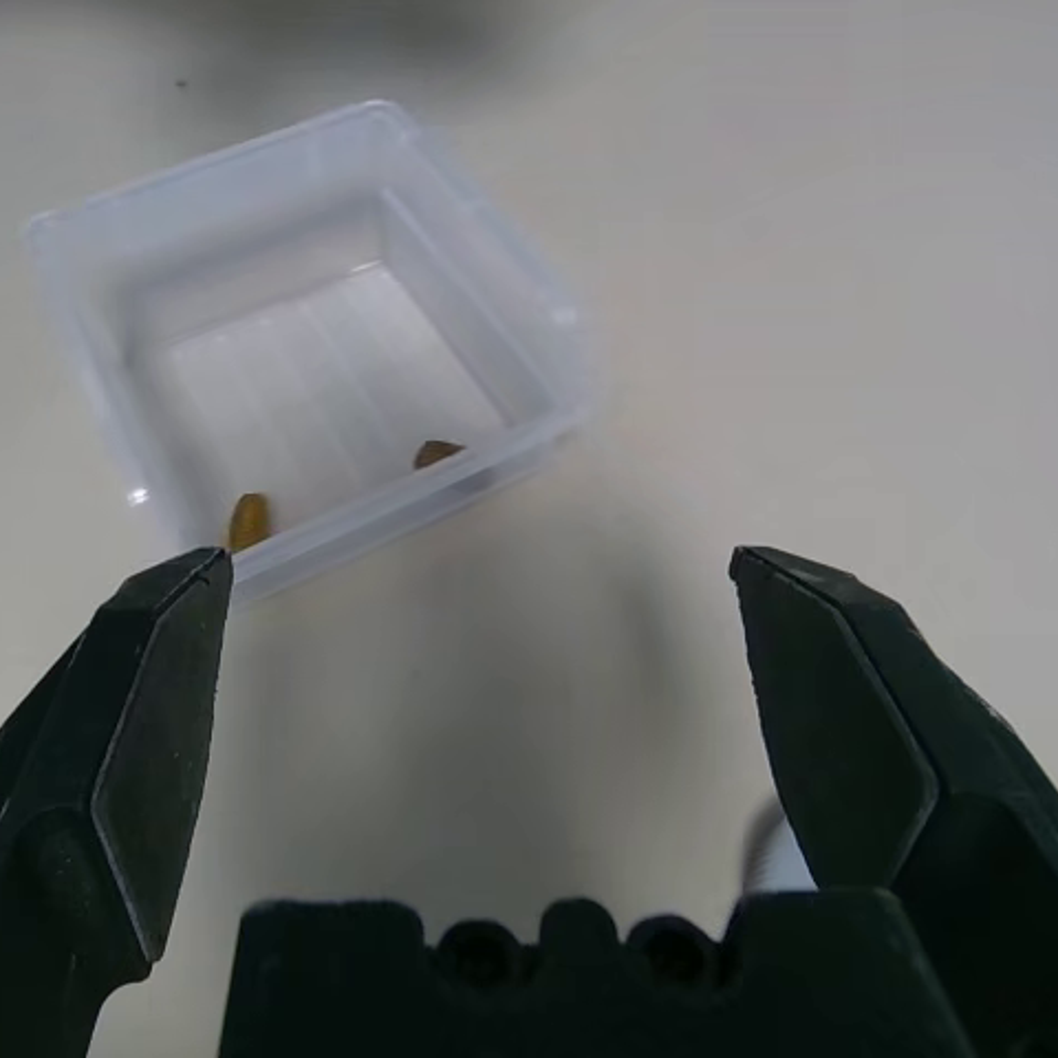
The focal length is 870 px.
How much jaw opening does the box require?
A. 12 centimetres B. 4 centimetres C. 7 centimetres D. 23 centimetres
A
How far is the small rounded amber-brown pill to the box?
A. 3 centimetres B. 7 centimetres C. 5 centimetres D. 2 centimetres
C
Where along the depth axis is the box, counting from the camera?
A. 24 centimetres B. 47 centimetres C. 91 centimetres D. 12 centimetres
A
